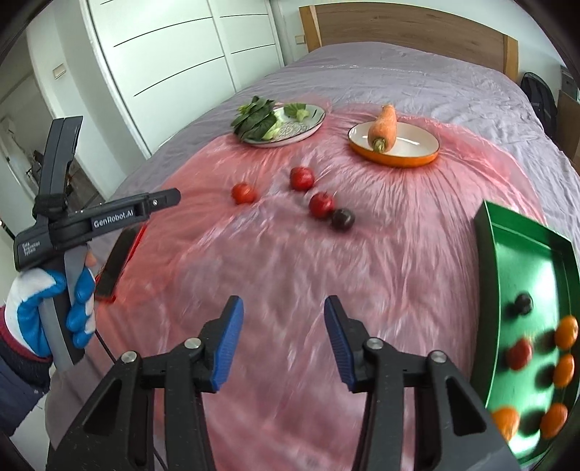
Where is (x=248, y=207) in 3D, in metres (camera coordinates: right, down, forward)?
(-0.047, -0.048, 0.299)

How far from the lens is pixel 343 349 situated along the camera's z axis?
7.9 centimetres

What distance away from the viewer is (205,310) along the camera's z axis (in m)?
0.219

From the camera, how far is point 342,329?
0.087m

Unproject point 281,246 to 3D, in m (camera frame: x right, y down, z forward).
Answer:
(-0.002, 0.004, 0.252)

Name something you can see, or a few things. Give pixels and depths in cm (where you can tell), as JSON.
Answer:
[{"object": "loose red fruits", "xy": [321, 204], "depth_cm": 26.0}, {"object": "green tray", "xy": [522, 253]}]

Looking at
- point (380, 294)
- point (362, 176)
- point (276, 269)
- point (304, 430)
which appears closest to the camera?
point (304, 430)

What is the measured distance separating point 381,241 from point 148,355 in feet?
0.955

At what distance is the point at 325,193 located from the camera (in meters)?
0.264

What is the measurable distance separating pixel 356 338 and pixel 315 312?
117 millimetres

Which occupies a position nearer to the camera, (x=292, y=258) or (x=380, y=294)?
(x=380, y=294)

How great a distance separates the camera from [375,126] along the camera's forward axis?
30.9 centimetres

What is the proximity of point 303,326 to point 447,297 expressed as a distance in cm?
14.2

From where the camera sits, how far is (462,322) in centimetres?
14.8

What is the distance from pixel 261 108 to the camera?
0.396m

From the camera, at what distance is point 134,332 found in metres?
0.218

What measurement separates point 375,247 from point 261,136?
0.310 meters
